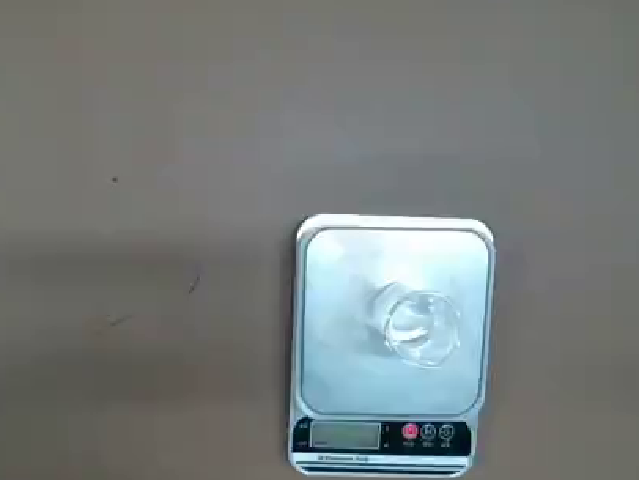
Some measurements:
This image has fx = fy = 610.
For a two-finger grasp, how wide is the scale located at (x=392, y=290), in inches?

Roughly 6in.

